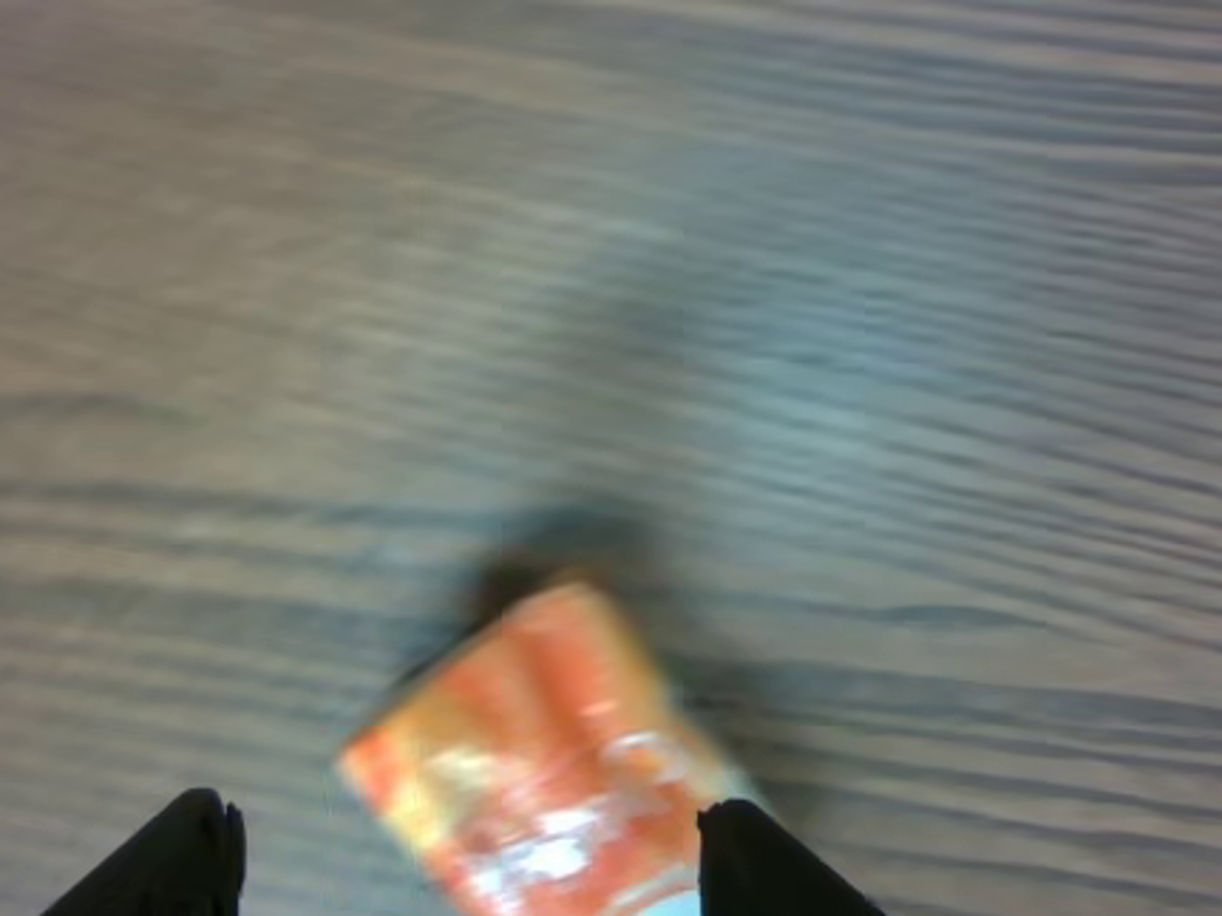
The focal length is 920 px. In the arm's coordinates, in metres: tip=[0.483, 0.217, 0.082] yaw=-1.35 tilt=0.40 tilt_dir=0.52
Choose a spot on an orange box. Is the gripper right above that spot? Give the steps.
Orange box: pixel (537, 769)
Spot straight below the gripper: (532, 713)
Offset right in the picture ≈ 0.000 m
Offset up in the picture ≈ -0.008 m
Picture right, in the arm's axes = (cos(yaw), sin(yaw)) = (cos(-1.35), sin(-1.35)) = (0.219, -0.976)
Picture up, in the arm's axes = (-sin(yaw), cos(yaw)) = (0.976, 0.219)
Move = offset right × picture right + offset up × picture up = 0.000 × (0.219, -0.976) + (-0.008) × (0.976, 0.219) = (-0.008, -0.002) m
Target = tip + move = (0.483, 0.217) + (-0.008, -0.002) = (0.475, 0.215) m
Distance to move = √((-0.008)² + (-0.002)²) = 0.008 m
Lined up (within 0.02 m)? 0.008 < 0.02, so yes
